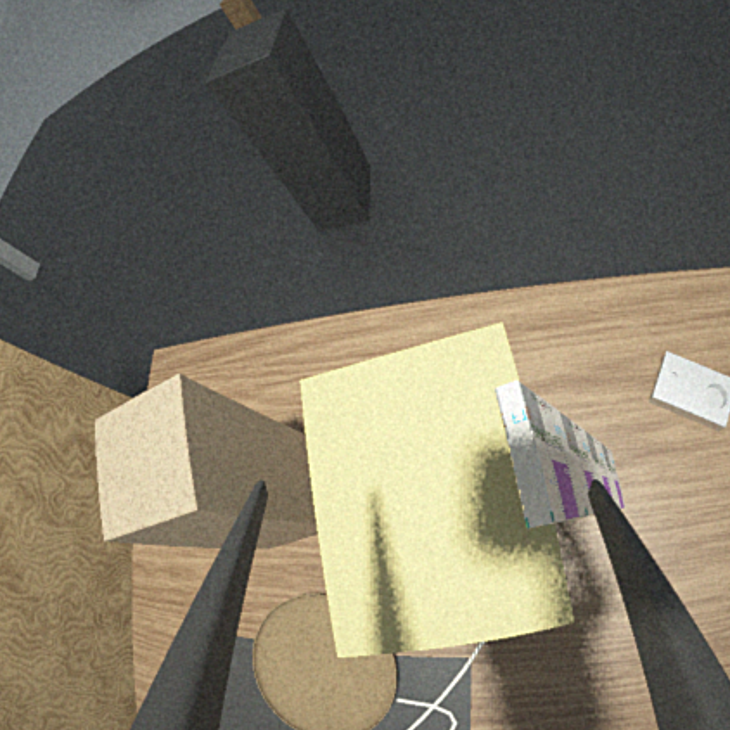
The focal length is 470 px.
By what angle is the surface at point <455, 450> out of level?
0 deg
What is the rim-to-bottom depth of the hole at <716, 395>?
0.5 in
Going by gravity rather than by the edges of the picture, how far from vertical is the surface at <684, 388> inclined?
89 deg
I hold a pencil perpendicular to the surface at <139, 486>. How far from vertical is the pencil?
0 deg
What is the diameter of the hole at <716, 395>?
0.9 in
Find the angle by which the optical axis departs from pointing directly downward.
29 deg
